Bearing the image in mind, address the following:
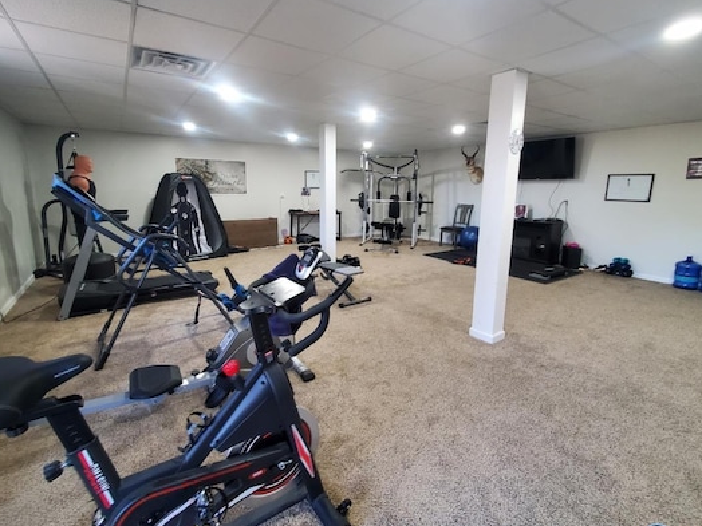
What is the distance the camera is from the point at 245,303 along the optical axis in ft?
3.81

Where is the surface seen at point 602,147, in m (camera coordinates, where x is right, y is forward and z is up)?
(3.99, 5.35, 1.88)

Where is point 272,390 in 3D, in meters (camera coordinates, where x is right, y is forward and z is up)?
(-0.29, 1.20, -0.46)

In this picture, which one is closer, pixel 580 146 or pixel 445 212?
pixel 580 146

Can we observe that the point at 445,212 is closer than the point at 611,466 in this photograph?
No

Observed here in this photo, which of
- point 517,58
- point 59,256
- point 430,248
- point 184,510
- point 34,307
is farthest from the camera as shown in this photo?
point 430,248

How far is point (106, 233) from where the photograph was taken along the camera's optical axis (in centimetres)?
212

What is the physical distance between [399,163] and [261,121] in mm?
5304

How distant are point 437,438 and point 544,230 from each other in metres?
5.03

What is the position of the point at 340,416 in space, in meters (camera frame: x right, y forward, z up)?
(-0.07, 1.95, -0.89)

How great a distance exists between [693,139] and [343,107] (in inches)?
188

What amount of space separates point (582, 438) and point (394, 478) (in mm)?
1098

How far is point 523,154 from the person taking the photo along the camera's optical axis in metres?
6.04

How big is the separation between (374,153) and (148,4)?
22.5ft

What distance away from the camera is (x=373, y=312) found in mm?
3545

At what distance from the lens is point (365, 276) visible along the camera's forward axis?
4.92 m

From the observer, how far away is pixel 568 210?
5.94 meters

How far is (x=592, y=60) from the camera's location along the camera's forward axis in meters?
2.38

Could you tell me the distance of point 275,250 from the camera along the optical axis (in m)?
6.57

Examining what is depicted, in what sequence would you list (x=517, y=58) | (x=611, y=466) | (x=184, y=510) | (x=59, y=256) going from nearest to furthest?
(x=184, y=510) → (x=611, y=466) → (x=517, y=58) → (x=59, y=256)

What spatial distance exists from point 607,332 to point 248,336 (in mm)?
3311

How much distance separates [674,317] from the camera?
3692 mm
